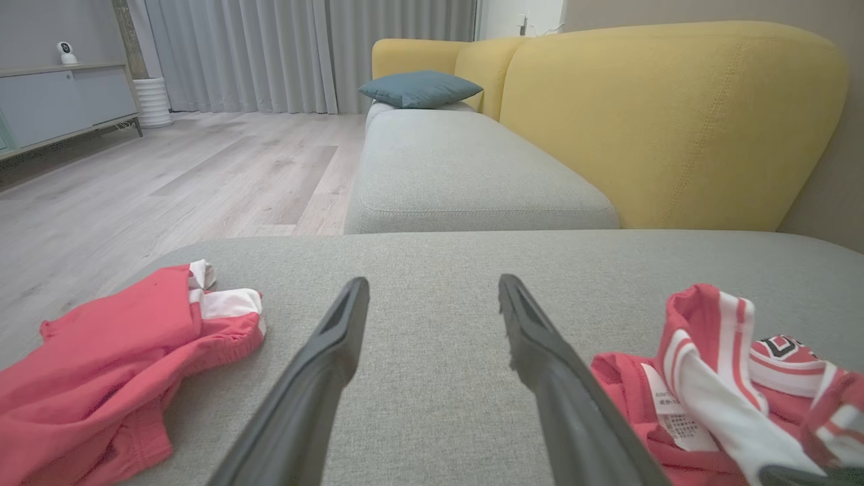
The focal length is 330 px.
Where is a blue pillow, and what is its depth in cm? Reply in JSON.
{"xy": [421, 88], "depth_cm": 156.7}
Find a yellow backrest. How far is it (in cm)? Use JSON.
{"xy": [685, 110], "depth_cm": 56.4}
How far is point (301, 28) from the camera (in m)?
3.051
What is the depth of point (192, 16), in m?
2.909
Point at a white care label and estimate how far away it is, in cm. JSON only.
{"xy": [691, 436], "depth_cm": 16.2}
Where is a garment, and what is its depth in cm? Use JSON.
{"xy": [88, 390], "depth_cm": 17.2}
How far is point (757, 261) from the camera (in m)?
0.407
